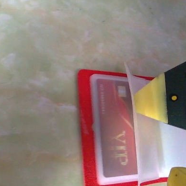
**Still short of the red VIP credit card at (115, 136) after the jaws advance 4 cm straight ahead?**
yes

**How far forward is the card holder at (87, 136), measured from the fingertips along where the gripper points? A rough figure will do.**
roughly 0.06 m

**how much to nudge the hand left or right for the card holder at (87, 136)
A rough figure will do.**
0.01 m to the right

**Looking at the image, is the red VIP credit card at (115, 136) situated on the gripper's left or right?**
right

